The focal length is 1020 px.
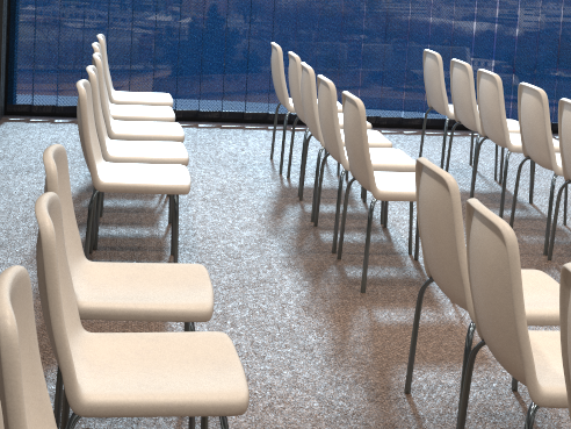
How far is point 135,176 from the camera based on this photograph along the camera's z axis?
4.88m

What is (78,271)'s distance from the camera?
11.2ft

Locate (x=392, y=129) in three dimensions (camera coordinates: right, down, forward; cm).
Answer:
(98, -77, 926)

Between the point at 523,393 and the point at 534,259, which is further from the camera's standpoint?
the point at 534,259

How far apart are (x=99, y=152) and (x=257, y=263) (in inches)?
37.8

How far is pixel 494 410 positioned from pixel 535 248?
220cm

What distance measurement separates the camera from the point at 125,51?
28.5 ft

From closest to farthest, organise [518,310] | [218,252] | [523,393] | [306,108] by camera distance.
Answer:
[518,310] → [523,393] → [218,252] → [306,108]

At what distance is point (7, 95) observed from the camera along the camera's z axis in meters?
8.73

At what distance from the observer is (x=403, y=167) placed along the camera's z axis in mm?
5424

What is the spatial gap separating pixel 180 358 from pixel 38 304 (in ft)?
5.89

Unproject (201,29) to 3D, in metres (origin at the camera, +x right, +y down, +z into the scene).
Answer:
(-0.74, -1.61, 8.75)

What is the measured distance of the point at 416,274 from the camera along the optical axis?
5175 millimetres

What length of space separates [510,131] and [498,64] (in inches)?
104

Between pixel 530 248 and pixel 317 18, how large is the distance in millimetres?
3813

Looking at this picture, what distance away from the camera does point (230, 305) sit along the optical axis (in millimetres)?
4590

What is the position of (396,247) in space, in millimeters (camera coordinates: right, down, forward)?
(600, 166, 5626)

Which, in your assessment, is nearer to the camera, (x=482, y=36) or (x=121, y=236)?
(x=121, y=236)

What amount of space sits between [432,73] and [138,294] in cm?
448

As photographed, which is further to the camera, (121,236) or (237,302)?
(121,236)

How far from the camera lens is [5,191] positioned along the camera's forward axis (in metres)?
6.26

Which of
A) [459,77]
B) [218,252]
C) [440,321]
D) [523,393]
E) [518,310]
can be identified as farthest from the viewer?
[459,77]

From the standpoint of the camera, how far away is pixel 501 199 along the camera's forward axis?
620cm
